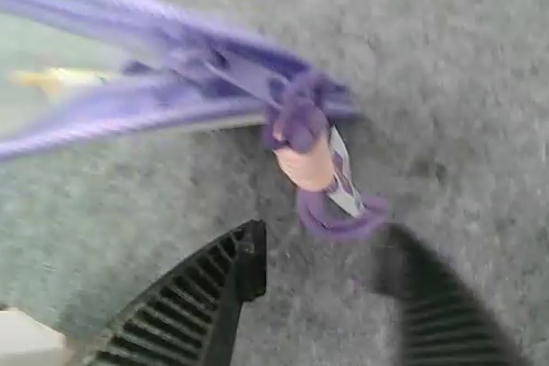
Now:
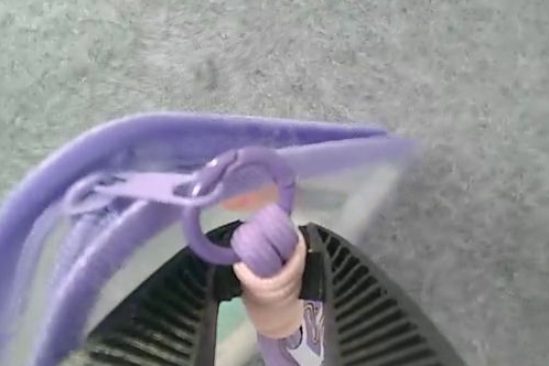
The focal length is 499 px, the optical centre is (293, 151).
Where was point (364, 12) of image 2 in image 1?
out of view
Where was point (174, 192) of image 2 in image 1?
moved
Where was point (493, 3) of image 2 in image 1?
out of view
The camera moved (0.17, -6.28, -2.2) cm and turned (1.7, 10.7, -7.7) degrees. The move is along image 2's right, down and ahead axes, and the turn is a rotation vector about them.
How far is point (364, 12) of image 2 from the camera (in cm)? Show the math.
In image 1: out of view, so can't triangulate
Estimated depth ≈ 37.6 cm
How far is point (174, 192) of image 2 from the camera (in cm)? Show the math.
In image 1: it moved, so can't triangulate
Estimated depth ≈ 11.3 cm
